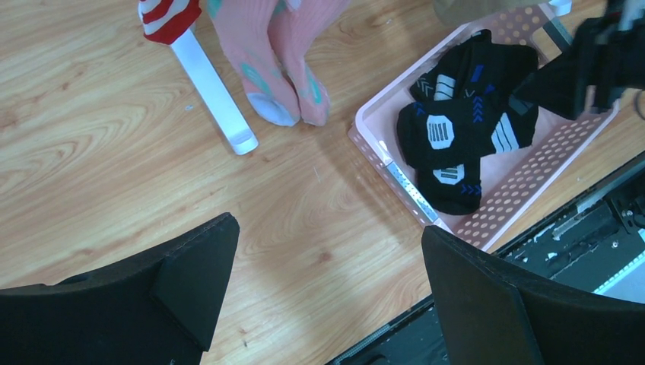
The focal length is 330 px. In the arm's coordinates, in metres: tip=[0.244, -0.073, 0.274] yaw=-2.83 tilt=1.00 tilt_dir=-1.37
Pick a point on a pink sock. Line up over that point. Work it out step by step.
Pink sock: pixel (299, 23)
Going straight down, the gripper lands at: (292, 225)
Error right in the image ≈ -0.012 m (measured parallel to the ground, though from here the point appears right of the landing spot)
Error up in the image ≈ 0.136 m
Image right, in the arm's axes = (cos(yaw), sin(yaw)) = (cos(-2.83), sin(-2.83)) = (-0.952, -0.307)
Image up, in the arm's axes = (-sin(yaw), cos(yaw)) = (0.307, -0.952)
Move = error right × image right + error up × image up = -0.012 × (-0.952, -0.307) + 0.136 × (0.307, -0.952) = (0.053, -0.126) m
Goal = tip + move = (0.244, -0.073) + (0.053, -0.126) = (0.297, -0.199) m
Length of the move = √(0.053² + (-0.126)²) = 0.137 m
Lined up before moving (within 0.02 m)? 0.137 ≥ 0.02, so no
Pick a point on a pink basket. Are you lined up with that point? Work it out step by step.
Pink basket: pixel (520, 171)
Going straight down, the gripper lands at: (292, 225)
Error right in the image ≈ 0.302 m
Error up in the image ≈ 0.077 m
Image right, in the arm's axes = (cos(yaw), sin(yaw)) = (cos(-2.83), sin(-2.83)) = (-0.952, -0.307)
Image up, in the arm's axes = (-sin(yaw), cos(yaw)) = (0.307, -0.952)
Move = error right × image right + error up × image up = 0.302 × (-0.952, -0.307) + 0.077 × (0.307, -0.952) = (-0.264, -0.166) m
Goal = tip + move = (0.244, -0.073) + (-0.264, -0.166) = (-0.020, -0.239) m
Length of the move = √((-0.264)² + (-0.166)²) = 0.312 m
Lined up (within 0.02 m)? 0.312 ≥ 0.02, so no
